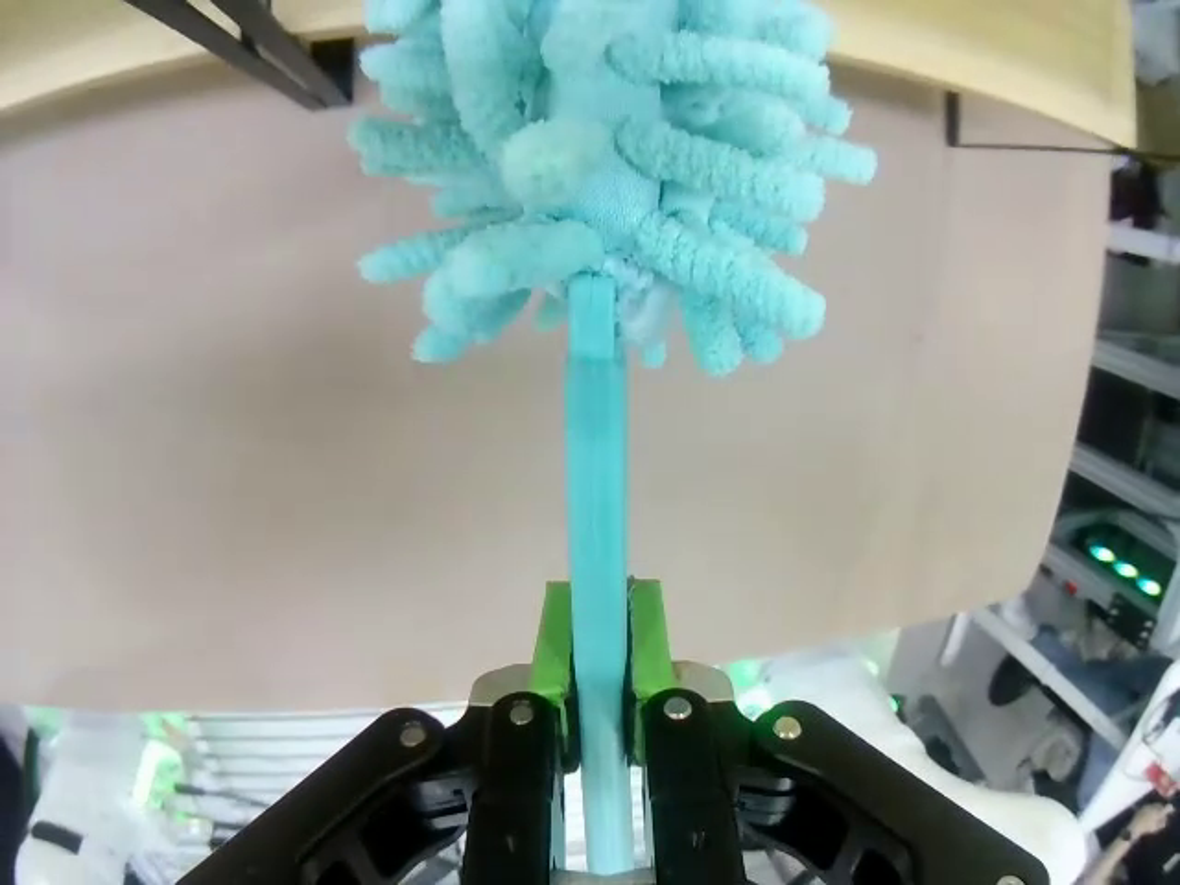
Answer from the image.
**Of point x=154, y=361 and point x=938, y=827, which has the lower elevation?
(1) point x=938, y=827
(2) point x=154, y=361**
(2)

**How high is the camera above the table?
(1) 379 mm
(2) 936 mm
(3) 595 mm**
(1)

